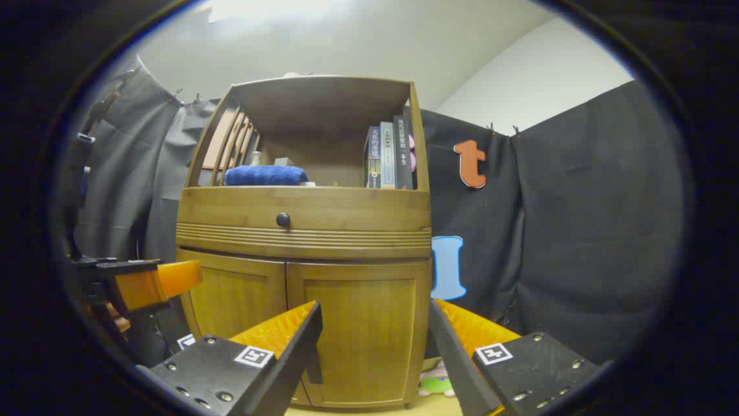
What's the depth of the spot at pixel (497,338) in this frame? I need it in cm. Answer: 7.4 centimeters from the camera.
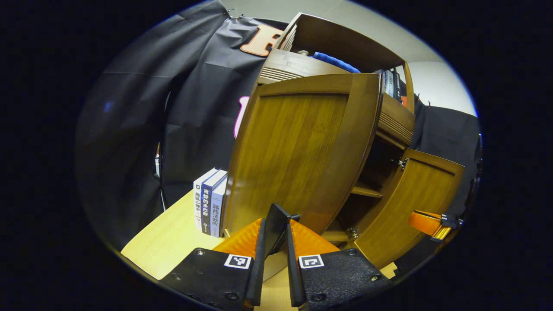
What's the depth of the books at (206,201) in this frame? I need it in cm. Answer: 37.1 centimeters from the camera.
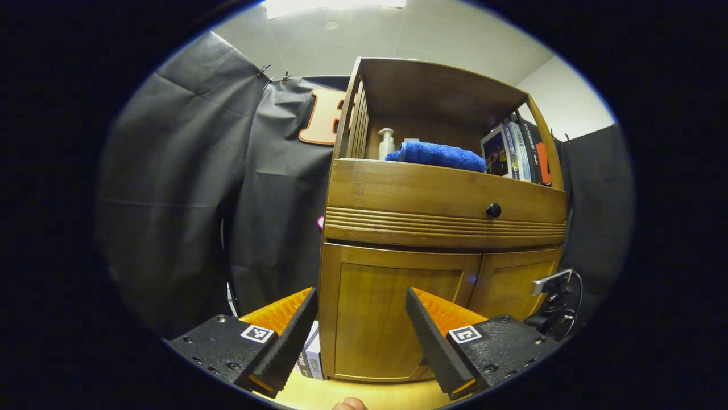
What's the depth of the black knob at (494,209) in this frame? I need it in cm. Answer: 23.4 centimeters from the camera.
